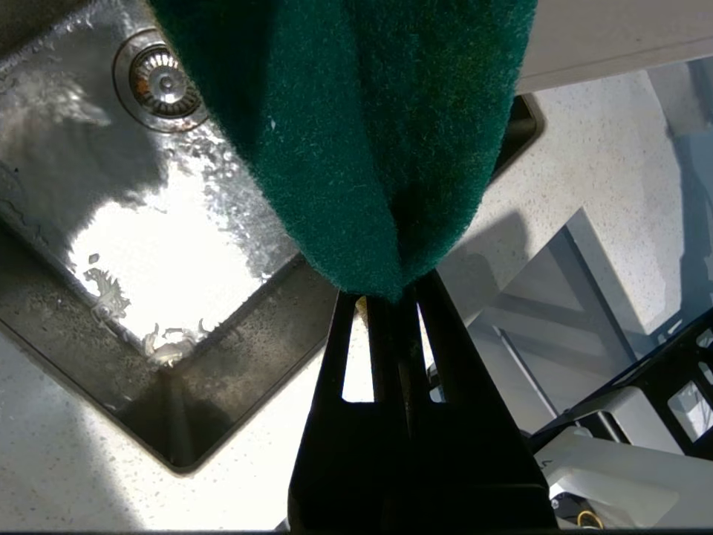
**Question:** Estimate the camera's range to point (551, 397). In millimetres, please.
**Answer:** 1105

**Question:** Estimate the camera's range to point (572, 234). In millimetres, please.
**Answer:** 616

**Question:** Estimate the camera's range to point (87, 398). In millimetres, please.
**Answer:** 369

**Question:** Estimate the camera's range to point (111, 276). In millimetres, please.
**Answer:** 568

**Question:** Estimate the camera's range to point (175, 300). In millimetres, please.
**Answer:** 597

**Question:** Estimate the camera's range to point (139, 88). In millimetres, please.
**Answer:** 565

